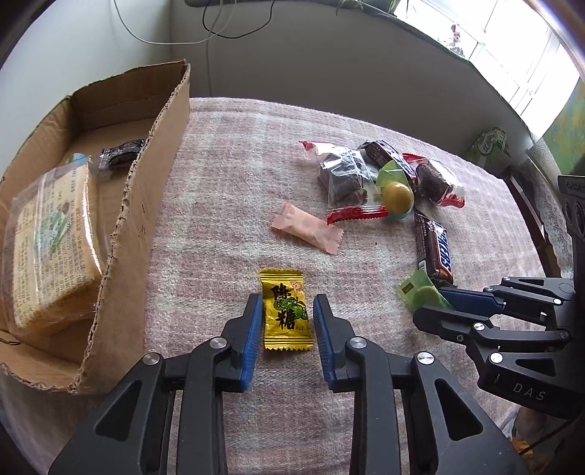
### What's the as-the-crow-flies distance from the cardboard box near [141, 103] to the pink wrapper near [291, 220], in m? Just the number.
0.209

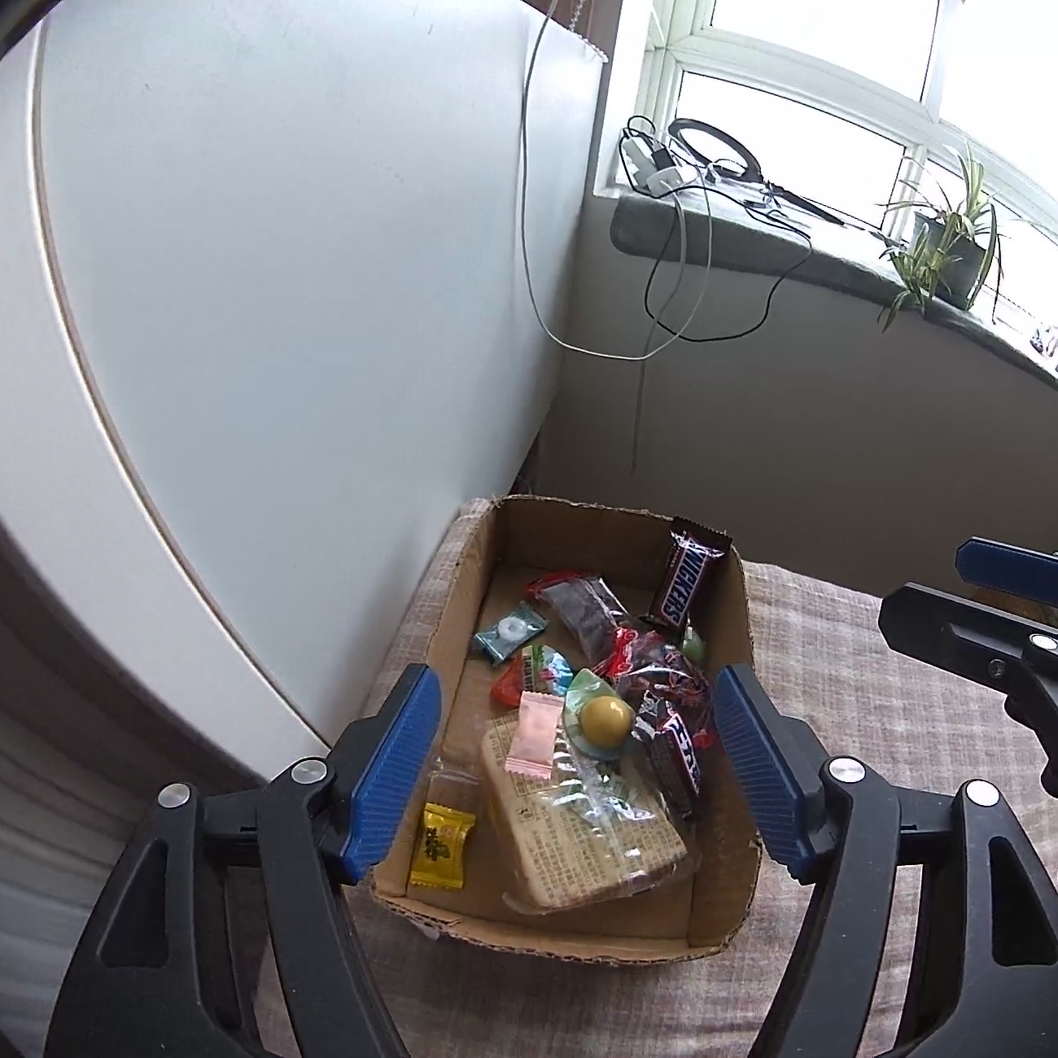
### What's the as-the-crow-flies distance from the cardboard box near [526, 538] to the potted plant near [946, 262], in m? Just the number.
0.624

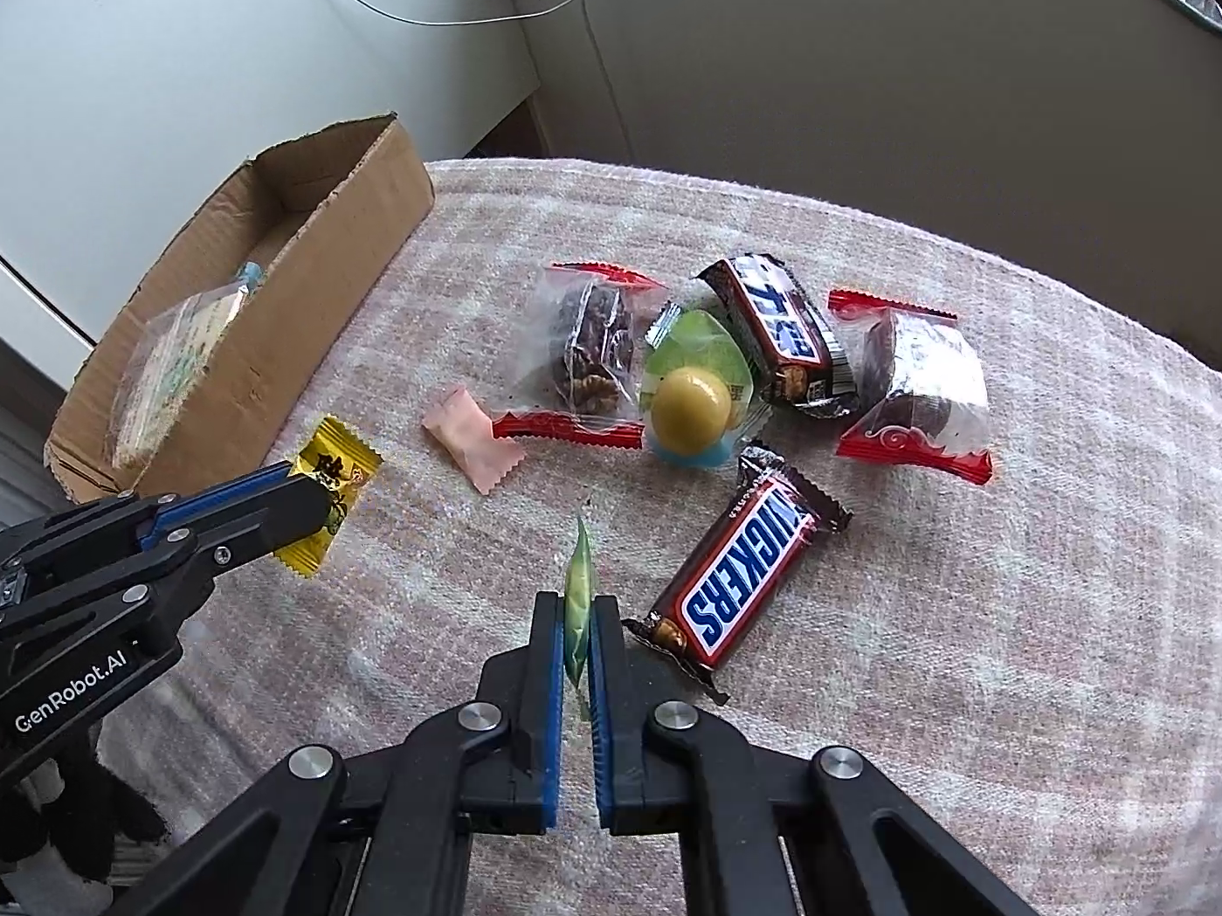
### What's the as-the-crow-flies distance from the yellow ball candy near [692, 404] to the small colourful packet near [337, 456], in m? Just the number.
0.112

